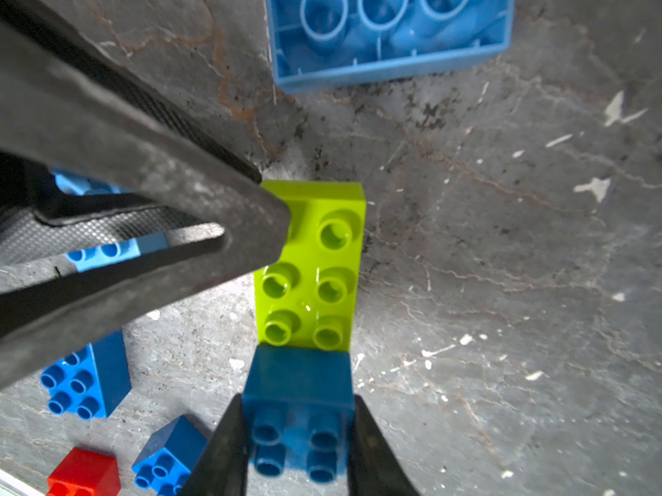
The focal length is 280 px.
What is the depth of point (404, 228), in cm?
11.6
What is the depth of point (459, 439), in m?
0.15
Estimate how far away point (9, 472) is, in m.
0.21
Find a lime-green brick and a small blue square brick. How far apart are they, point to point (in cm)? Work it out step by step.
Lime-green brick: at (306, 288), depth: about 8.7 cm
Small blue square brick: at (298, 401), depth: about 7.8 cm
Offset across the image: about 2.9 cm
Depth offset = 8.7 - 7.8 = 0.9 cm
Straight-line distance = sqrt(offset across the image^2 + depth offset^2) = sqrt(2.9^2 + 0.9^2) = 3.0 cm
